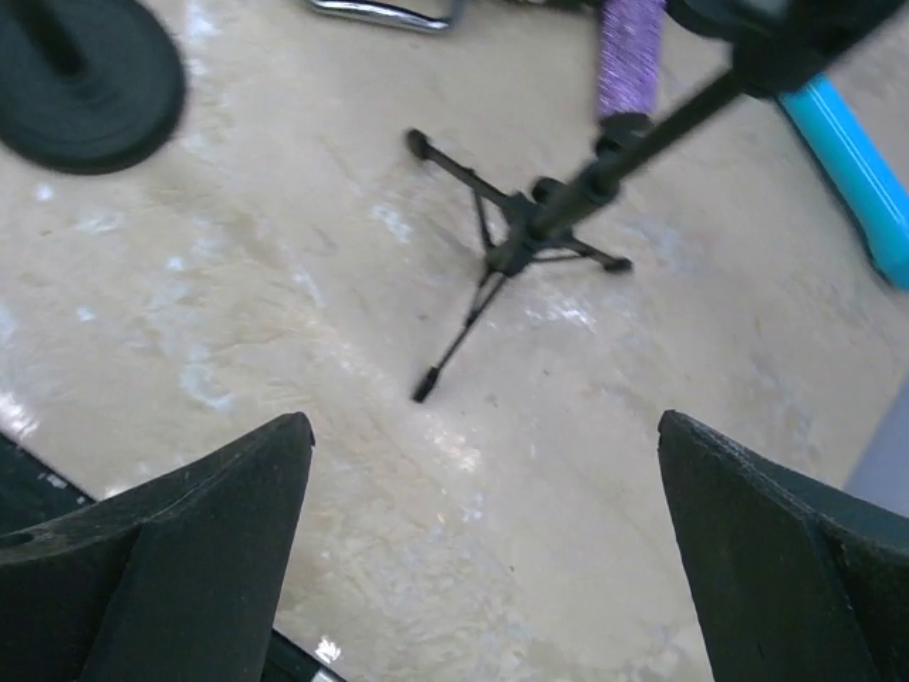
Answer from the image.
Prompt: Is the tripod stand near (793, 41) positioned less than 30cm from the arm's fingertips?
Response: Yes

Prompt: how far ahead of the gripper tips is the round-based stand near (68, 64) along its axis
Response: Approximately 24.4cm

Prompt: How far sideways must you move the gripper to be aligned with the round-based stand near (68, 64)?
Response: Left by 21.7cm

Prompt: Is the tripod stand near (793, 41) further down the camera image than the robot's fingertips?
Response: No

